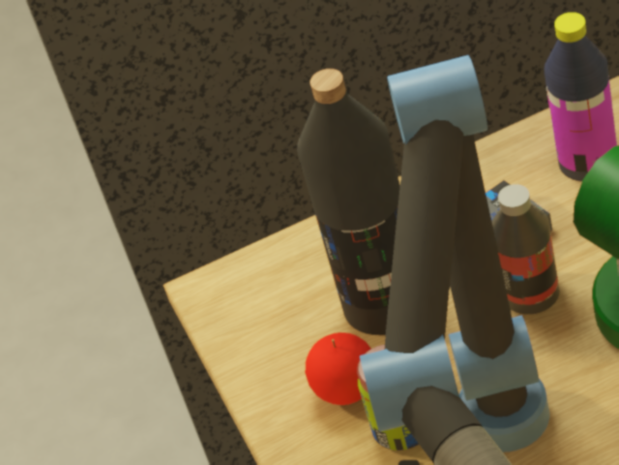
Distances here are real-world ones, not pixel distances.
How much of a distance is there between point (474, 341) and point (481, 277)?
0.247ft

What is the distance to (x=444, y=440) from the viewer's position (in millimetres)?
1485

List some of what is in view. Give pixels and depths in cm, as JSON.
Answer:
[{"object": "bottle", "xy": [352, 198], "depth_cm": 178.4}]

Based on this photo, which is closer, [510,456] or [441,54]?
[510,456]

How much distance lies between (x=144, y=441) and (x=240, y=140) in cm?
97.4

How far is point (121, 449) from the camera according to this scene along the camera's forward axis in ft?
10.02

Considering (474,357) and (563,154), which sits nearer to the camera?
(474,357)

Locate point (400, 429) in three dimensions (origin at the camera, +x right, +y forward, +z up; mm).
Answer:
(87, 1788, -186)

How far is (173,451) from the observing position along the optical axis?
3.03m

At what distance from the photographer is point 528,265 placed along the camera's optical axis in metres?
1.85

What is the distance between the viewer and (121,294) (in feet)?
10.82

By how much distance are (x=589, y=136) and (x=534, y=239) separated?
0.614ft

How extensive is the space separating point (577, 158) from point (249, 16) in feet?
1.32

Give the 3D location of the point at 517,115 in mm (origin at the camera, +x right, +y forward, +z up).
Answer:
(261, 2368, 146)

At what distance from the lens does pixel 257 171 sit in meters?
2.25

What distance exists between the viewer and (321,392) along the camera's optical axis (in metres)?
1.84

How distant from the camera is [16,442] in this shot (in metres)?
3.11
